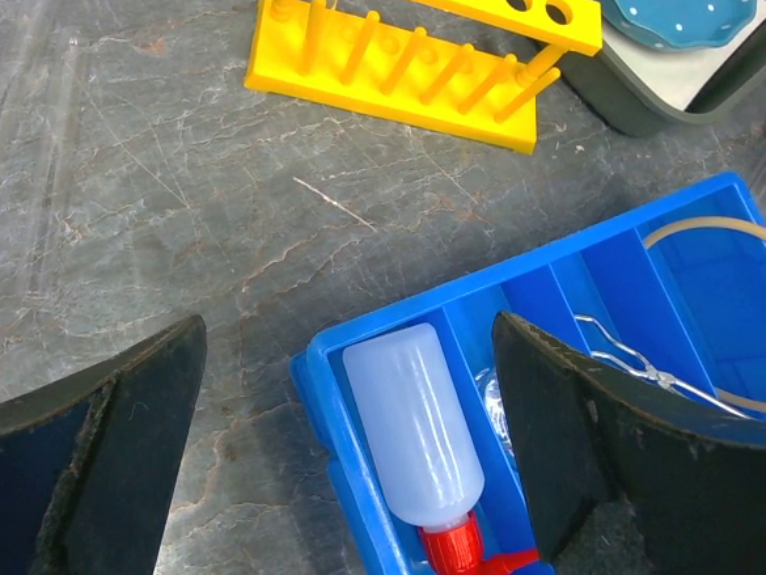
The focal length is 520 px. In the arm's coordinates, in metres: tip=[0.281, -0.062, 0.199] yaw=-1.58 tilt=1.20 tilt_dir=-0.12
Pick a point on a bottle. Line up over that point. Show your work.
Bottle: pixel (423, 456)
Where the gripper would land: (272, 380)
Error right in the picture ≈ 0.077 m
Error up in the picture ≈ -0.044 m
Picture right, in the arm's axes = (cos(yaw), sin(yaw)) = (cos(-1.58), sin(-1.58)) = (-0.009, -1.000)
Picture up, in the arm's axes = (-sin(yaw), cos(yaw)) = (1.000, -0.009)
Move = error right × picture right + error up × picture up = 0.077 × (-0.009, -1.000) + (-0.044) × (1.000, -0.009) = (-0.045, -0.077) m
New position = tip + move = (0.281, -0.062) + (-0.045, -0.077) = (0.236, -0.139) m
Distance to move = √((-0.045)² + (-0.077)²) = 0.089 m
Lined up before moving (within 0.02 m)? 0.089 ≥ 0.02, so no
